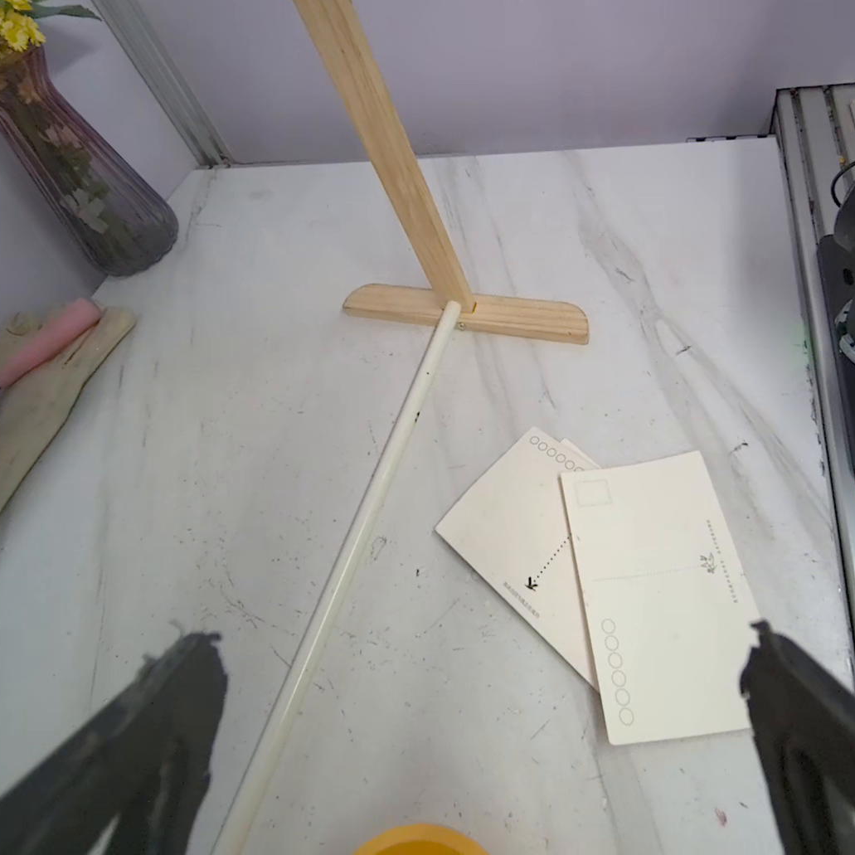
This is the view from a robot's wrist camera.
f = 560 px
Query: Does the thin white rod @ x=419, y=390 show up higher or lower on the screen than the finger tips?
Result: higher
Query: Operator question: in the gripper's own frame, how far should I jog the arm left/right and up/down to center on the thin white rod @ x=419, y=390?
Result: 55 millimeters to the left, then 129 millimeters down
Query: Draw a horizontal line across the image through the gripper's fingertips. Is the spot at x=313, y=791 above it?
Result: no
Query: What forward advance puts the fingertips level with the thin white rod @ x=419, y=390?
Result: about 304 millimeters
